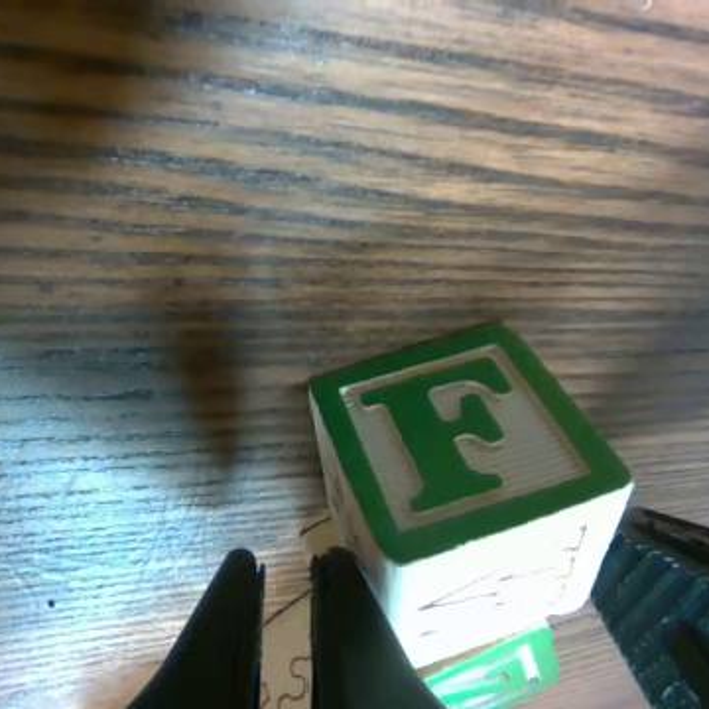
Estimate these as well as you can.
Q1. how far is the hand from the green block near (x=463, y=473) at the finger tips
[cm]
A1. 3.7

